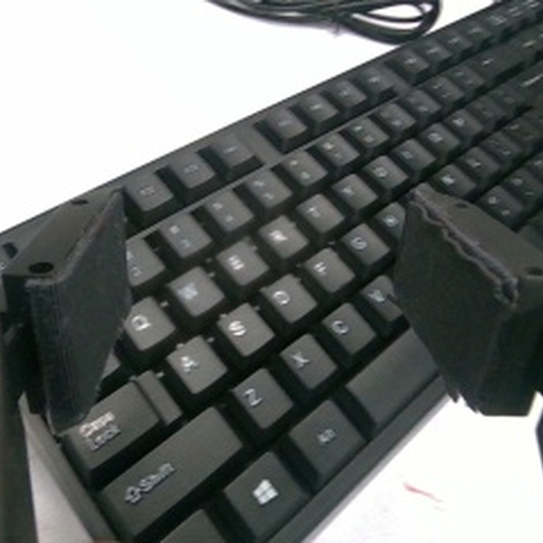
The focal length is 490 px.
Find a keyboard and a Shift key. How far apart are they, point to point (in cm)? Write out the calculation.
Keyboard: pixel (272, 385), depth: about 14.4 cm
Shift key: pixel (148, 498), depth: about 12.4 cm
Difference in the image plane: about 4.1 cm
Depth difference = 14.4 - 12.4 = 2.0 cm
Total distance = sqrt(difference in the image plane^2 + depth difference^2) = sqrt(4.1^2 + 2.0^2) = 4.6 cm
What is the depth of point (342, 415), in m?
0.145
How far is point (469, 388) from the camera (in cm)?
8.8
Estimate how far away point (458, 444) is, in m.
0.164
